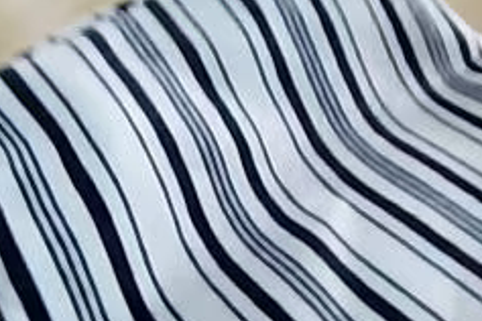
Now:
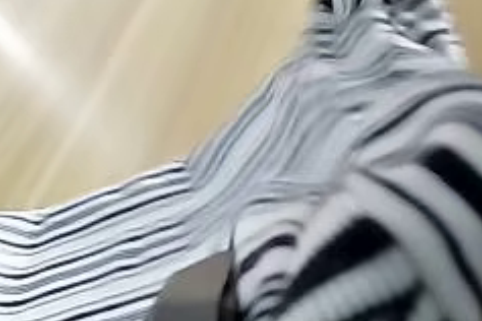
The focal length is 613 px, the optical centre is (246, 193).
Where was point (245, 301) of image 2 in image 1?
moved
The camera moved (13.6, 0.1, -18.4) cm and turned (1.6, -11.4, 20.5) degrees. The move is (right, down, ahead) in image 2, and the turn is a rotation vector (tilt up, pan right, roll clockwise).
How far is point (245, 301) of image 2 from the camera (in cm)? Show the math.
Match in image 1: it moved, so can't triangulate
Depth by eye: about 7.3 cm
